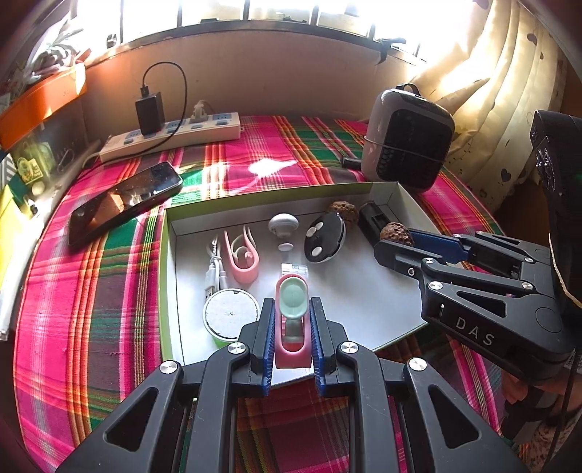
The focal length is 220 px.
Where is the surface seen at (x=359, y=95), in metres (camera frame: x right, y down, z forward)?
(0.163, -0.360, 0.424)

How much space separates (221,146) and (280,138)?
10.1 cm

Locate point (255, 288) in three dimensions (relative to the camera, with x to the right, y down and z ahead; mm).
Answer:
(-27, 31, 168)

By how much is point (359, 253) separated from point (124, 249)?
22.7 cm

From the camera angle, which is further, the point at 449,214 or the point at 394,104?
the point at 449,214

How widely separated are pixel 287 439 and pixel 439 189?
1.315ft

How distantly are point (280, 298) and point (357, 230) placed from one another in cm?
13.6

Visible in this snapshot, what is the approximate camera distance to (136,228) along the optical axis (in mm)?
192

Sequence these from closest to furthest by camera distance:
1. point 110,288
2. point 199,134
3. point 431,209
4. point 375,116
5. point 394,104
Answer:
point 110,288, point 394,104, point 375,116, point 431,209, point 199,134

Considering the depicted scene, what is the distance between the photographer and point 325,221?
18.7 cm

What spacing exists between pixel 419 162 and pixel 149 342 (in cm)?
33.8

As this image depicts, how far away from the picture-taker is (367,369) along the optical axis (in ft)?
0.216

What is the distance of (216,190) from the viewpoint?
9.25 inches

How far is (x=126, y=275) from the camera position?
6.29 inches

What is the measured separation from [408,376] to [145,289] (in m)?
0.188

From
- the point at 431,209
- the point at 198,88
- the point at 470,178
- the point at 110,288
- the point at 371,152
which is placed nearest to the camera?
the point at 110,288

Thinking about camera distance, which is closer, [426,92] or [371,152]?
[371,152]

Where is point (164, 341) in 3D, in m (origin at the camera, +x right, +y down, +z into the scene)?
(-0.072, 0.054, 0.106)

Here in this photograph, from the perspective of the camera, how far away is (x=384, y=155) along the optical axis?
23.7 cm

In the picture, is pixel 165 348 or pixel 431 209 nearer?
pixel 165 348

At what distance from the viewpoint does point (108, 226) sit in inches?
7.19

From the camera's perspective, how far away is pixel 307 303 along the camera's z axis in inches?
4.27

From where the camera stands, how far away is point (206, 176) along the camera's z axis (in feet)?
0.817
